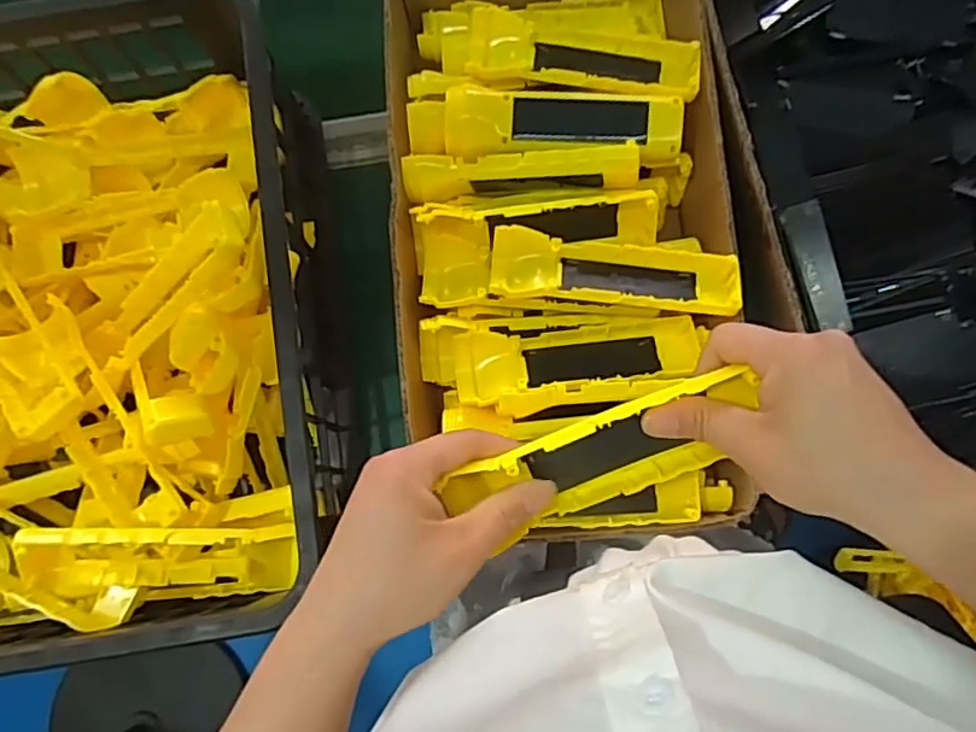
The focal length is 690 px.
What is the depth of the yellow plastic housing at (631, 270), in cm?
45.7
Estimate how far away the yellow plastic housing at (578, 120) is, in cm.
48.0
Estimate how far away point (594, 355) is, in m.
0.44
